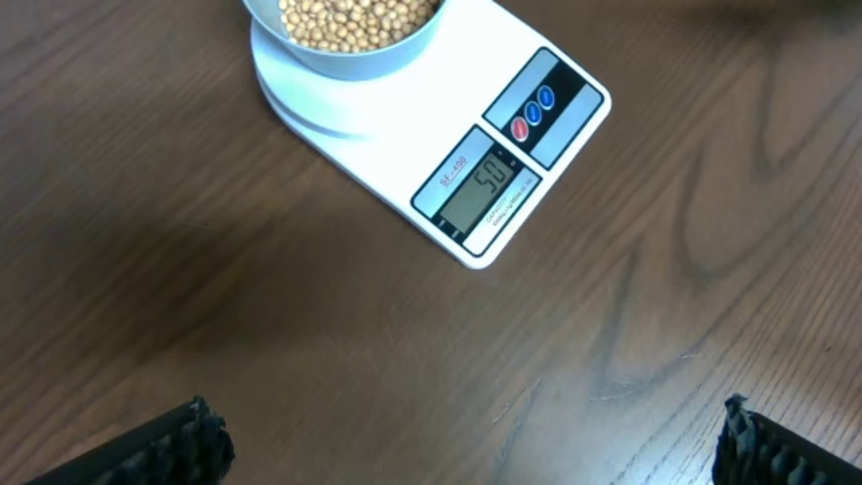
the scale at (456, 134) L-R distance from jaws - Left 1.2 cm
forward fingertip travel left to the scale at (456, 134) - 25.9 cm
